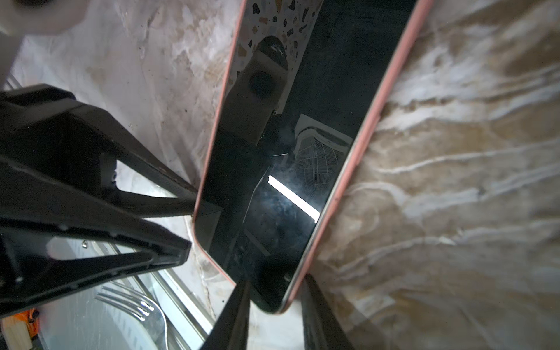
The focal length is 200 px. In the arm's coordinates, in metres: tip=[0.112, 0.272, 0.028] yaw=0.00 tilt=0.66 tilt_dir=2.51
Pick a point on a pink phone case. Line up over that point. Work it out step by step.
Pink phone case: at (418, 15)
Going straight down, the gripper lands at: (276, 282)
Error right in the picture ≈ 0.051 m
Error up in the picture ≈ 0.099 m
Picture right, in the arm's axes = (cos(yaw), sin(yaw)) = (cos(0.00), sin(0.00)) = (1.000, 0.000)
Picture up, in the arm's axes = (-sin(yaw), cos(yaw)) = (0.000, 1.000)
Move = error right × picture right + error up × picture up = 0.051 × (1.000, 0.000) + 0.099 × (0.000, 1.000) = (0.051, 0.099) m
New position = tip + move = (0.112, 0.272) + (0.051, 0.099) = (0.163, 0.371) m
Length of the move = √(0.051² + 0.099²) = 0.111 m
Lined up to begin with (within 0.02 m)? 0.111 ≥ 0.02, so no
